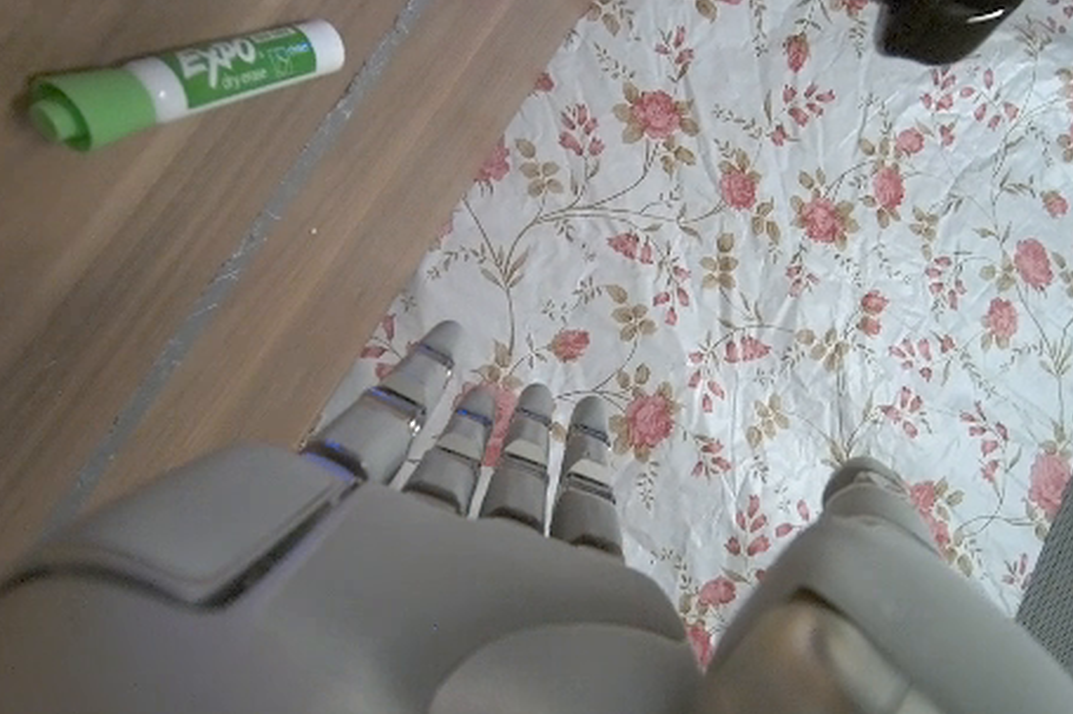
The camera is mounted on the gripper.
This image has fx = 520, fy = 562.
<question>How long is the green marker in reality?</question>
<answer>Estimated 11.5 cm.</answer>
<question>Estimate the camera's range to the green marker.</question>
<answer>16.9 cm from the camera.</answer>
